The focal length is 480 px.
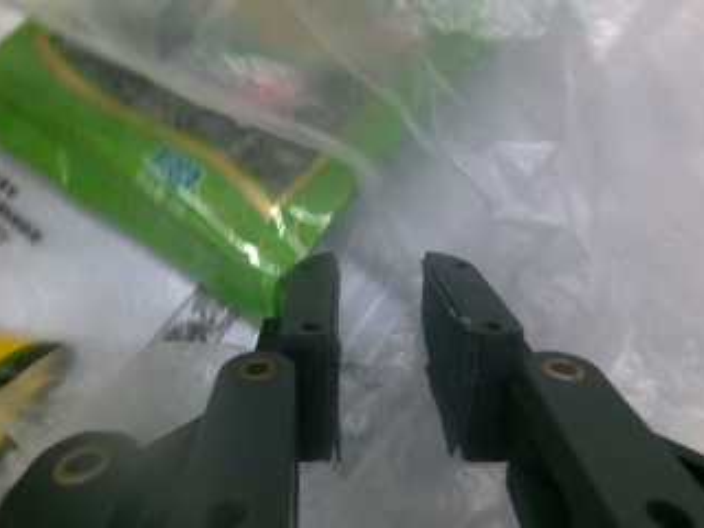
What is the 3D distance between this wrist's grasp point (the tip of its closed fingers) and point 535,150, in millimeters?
72

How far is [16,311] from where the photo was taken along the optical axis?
118mm

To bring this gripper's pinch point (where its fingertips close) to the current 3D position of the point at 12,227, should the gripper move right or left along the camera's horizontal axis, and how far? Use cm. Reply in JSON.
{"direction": "left", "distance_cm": 9.6}

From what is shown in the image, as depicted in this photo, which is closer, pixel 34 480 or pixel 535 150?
pixel 34 480

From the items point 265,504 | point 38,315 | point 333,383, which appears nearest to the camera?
point 265,504

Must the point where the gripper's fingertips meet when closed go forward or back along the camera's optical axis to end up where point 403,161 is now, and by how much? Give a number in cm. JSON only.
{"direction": "forward", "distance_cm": 2.5}

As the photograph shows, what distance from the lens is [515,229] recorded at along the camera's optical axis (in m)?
0.13

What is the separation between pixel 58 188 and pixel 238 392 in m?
0.10

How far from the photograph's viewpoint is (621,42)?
0.562 feet

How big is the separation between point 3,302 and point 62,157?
1.62 inches

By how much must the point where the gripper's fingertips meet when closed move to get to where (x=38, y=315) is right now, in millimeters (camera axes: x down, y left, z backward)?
(7, 85, -6)

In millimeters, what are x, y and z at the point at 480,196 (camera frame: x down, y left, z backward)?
(-18, -35, -133)

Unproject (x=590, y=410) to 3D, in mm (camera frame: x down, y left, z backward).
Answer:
(18, -30, -60)

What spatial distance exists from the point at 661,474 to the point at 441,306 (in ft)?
0.13

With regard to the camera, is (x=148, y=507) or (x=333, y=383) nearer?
(x=148, y=507)

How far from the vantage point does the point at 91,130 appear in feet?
0.41

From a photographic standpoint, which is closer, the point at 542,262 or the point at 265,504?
the point at 265,504

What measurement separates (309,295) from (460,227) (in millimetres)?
60

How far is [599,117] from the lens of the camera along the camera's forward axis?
0.15m

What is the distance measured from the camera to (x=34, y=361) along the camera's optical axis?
4.16 inches

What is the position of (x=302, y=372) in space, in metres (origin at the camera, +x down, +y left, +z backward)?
(0.016, 0.007, -0.072)

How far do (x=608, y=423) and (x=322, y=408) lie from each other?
1.50 inches

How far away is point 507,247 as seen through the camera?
0.410 ft

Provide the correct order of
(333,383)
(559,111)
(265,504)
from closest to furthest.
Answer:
(265,504) < (333,383) < (559,111)

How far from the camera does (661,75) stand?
0.17 m

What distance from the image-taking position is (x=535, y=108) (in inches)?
6.03

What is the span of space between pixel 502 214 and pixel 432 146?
3.0cm
